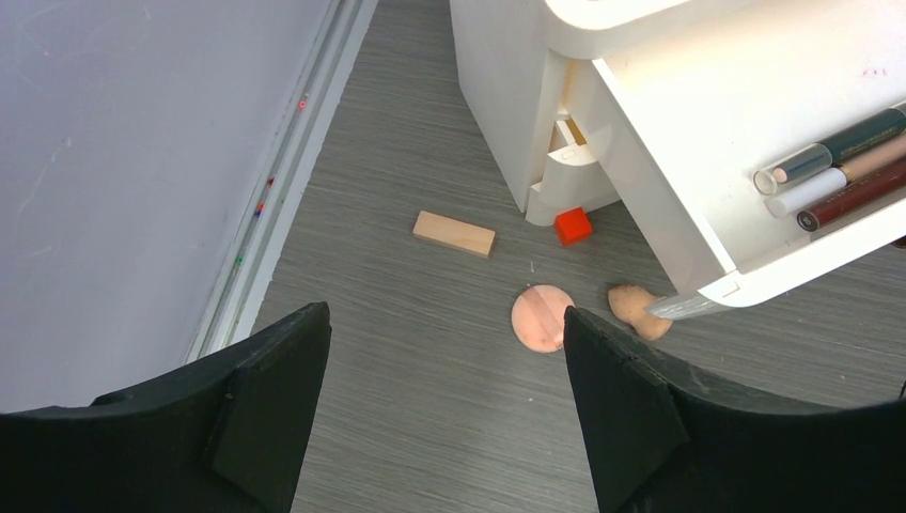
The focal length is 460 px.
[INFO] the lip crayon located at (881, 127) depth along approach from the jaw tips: 5.6 inches
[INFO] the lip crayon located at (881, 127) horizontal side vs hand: right
